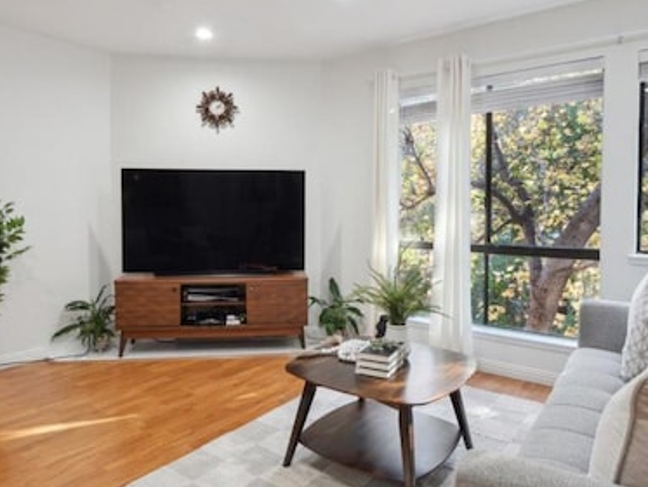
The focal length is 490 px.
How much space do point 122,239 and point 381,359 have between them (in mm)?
2901

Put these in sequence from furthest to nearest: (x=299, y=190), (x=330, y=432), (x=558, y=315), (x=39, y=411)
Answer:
(x=299, y=190) > (x=558, y=315) > (x=39, y=411) > (x=330, y=432)

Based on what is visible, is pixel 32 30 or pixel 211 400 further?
pixel 32 30

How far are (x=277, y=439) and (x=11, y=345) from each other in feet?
8.55

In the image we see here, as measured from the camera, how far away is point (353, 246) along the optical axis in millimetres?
4640

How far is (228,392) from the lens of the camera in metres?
3.39

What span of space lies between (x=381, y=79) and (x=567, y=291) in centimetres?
224

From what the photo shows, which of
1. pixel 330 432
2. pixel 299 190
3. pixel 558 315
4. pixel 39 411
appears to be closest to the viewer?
pixel 330 432

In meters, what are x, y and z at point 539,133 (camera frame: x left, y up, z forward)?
(-1.61, 0.83, 3.69)

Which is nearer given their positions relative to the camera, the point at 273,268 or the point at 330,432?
the point at 330,432

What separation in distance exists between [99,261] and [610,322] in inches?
158

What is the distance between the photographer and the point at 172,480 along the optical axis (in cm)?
231

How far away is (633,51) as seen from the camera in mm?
3160

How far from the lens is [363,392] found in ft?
7.06

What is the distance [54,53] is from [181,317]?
2.47 meters

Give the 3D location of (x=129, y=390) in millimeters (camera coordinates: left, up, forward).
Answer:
(1332, -998, 3427)

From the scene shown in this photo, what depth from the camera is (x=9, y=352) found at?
3.98 m

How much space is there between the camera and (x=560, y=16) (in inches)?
133

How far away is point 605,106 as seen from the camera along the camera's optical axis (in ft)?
10.8

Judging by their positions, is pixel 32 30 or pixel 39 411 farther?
pixel 32 30

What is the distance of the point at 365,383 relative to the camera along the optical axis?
2.25 meters

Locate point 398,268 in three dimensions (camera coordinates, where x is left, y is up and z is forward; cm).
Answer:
(-64, -21, 431)

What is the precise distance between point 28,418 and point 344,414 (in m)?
1.91
